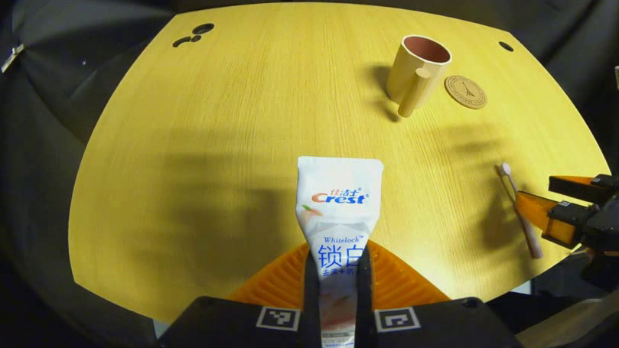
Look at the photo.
The depth of the round coaster seen at x=464, y=91 is thirty-seven centimetres.
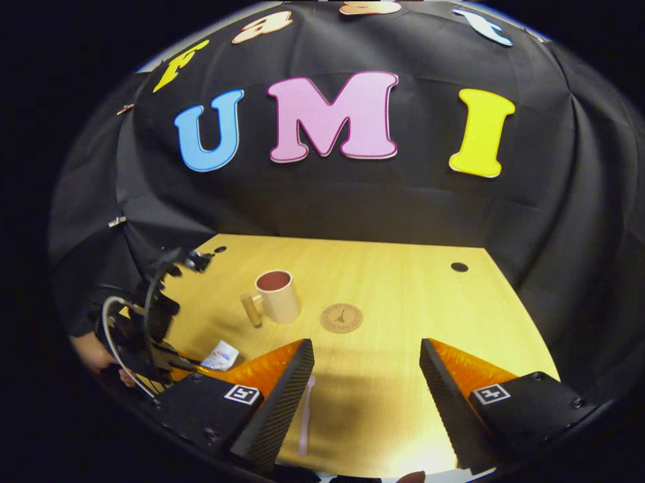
The depth of pixel x=535, y=211 is forty-six centimetres.
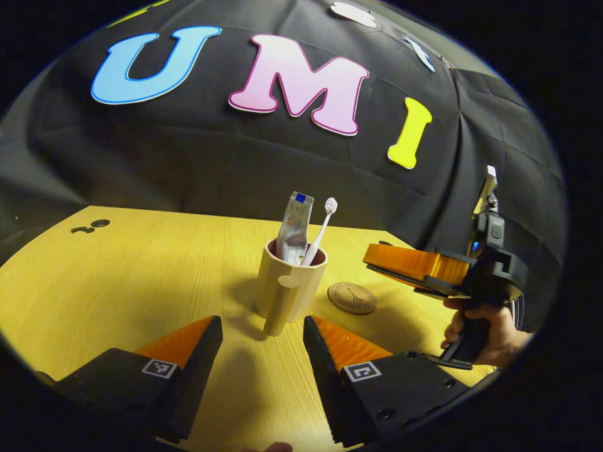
The depth of the cup seen at x=295, y=271 is twenty centimetres.
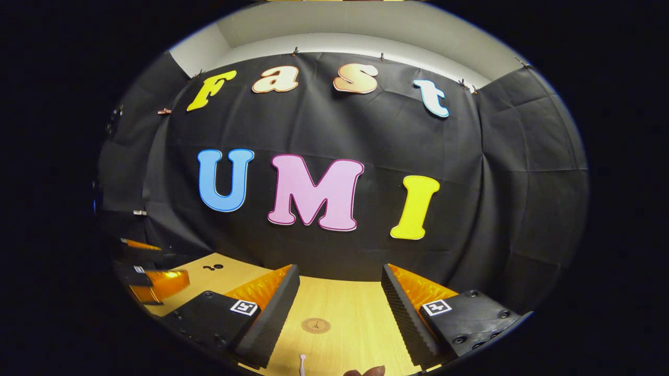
The depth of the desktop seen at x=355, y=308 is forty-nine centimetres.
